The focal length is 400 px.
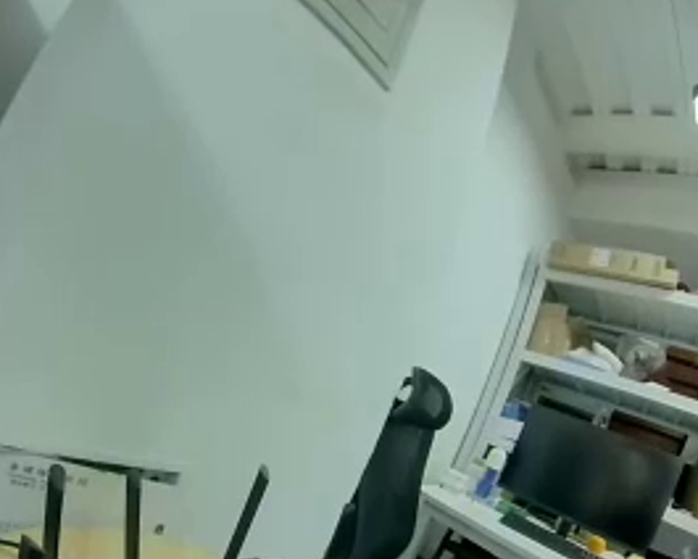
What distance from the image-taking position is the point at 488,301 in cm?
189.8

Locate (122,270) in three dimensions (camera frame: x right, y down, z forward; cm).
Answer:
(-29.7, -2.2, 47.6)

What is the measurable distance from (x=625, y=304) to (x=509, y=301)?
625 millimetres

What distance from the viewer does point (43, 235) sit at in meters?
0.397

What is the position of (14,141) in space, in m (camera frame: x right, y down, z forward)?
(-0.375, -0.183, 0.364)

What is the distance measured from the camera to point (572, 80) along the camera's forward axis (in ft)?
7.567

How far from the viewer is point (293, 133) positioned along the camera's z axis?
66.7 cm

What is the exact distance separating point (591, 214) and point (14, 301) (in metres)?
3.226

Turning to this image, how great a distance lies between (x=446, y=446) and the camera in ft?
5.997

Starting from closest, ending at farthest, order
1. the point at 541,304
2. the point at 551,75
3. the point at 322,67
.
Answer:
the point at 322,67 < the point at 541,304 < the point at 551,75

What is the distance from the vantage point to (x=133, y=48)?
18.09 inches

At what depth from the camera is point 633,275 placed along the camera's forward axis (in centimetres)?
179.2

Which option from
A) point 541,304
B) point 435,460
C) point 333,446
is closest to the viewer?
point 333,446

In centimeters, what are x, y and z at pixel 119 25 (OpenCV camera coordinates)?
(-27.9, -35.1, 44.2)

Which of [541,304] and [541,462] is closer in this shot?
[541,462]

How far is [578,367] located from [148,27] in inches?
83.05

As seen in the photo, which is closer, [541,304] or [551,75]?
[541,304]

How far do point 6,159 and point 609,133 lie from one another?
3036mm

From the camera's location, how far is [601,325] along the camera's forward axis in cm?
231.0

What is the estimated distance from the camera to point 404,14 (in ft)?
2.771

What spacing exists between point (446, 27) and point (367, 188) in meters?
0.536

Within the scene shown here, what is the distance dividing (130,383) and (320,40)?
2.170ft

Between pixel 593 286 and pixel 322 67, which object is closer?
pixel 322 67
